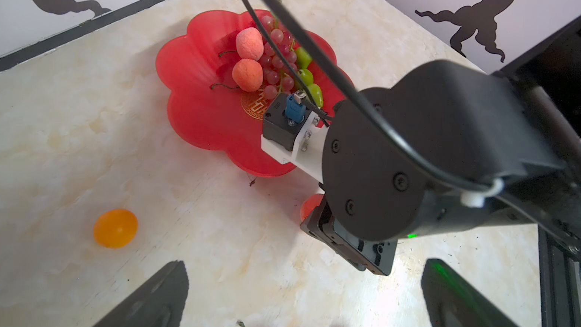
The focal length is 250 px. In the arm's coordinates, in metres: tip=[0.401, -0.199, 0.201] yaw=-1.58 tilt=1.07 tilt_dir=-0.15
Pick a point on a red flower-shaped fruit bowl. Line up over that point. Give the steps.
Red flower-shaped fruit bowl: pixel (193, 110)
Going straight down, the gripper lands at: (251, 297)
Gap right in the picture ≈ -0.091 m
Gap up in the picture ≈ 0.178 m
Picture right, in the arm's axes = (cos(yaw), sin(yaw)) = (cos(-1.58), sin(-1.58)) = (-0.009, -1.000)
Picture up, in the arm's axes = (-sin(yaw), cos(yaw)) = (1.000, -0.009)
Move = gap right · picture right + gap up · picture up = -0.091 · (-0.009, -1.000) + 0.178 · (1.000, -0.009) = (0.179, 0.089) m
Goal = tip + move = (0.401, -0.199) + (0.179, 0.089) = (0.580, -0.110) m
Length of the move = √(0.179² + 0.089²) = 0.200 m
Lined up before the move (within 0.02 m)? 0.200 ≥ 0.02, so no
